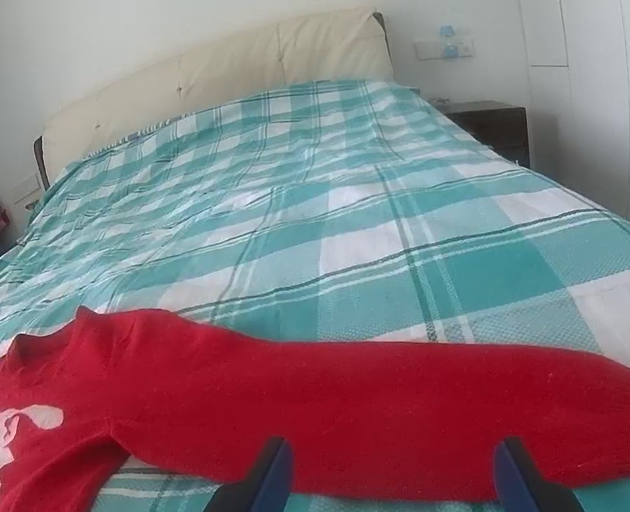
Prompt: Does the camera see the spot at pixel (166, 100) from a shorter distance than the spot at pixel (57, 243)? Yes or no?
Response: no

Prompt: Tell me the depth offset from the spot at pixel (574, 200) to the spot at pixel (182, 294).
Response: about 8.4 cm

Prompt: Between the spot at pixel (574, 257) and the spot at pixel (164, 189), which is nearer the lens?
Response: the spot at pixel (574, 257)

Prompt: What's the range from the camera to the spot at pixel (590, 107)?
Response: about 120.6 cm

